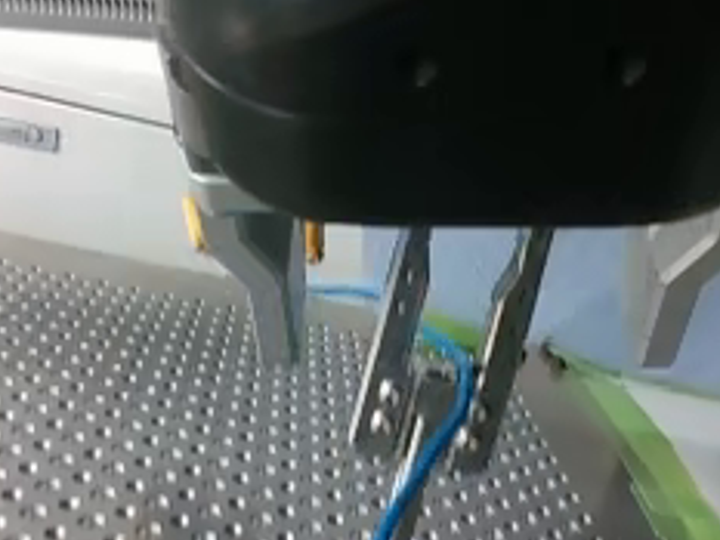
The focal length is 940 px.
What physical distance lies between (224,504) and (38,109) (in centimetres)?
80.3

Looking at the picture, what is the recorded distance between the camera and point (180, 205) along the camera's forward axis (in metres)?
1.10

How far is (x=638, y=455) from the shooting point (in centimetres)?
52.5

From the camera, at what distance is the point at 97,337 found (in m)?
0.51

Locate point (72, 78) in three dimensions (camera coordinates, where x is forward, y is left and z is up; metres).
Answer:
(1.060, 0.317, 0.211)

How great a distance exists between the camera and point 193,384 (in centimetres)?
48.1

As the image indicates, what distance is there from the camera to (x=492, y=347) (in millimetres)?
198

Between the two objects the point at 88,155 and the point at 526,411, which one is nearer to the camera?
the point at 526,411

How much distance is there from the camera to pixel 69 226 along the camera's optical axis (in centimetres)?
110.0

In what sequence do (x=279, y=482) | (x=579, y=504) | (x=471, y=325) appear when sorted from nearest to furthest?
(x=279, y=482) → (x=579, y=504) → (x=471, y=325)

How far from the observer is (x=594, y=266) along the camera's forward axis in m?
0.88

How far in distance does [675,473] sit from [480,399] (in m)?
0.36

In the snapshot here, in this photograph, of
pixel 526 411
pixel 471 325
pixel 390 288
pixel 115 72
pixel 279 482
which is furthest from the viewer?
pixel 115 72

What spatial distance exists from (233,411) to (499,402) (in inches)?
10.79

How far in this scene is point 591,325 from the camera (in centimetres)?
78.6

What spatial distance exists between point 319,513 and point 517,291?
0.21 m

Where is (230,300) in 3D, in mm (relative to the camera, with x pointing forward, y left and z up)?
(621, 85, -20)

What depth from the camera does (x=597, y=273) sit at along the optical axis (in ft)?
2.85

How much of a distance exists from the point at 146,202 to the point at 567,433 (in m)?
0.70

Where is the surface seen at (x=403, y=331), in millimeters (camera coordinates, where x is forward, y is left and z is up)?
(197, -9, -13)

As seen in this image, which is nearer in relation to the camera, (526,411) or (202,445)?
(202,445)

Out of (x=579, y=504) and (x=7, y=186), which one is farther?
(x=7, y=186)

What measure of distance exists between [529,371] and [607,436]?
0.316 feet
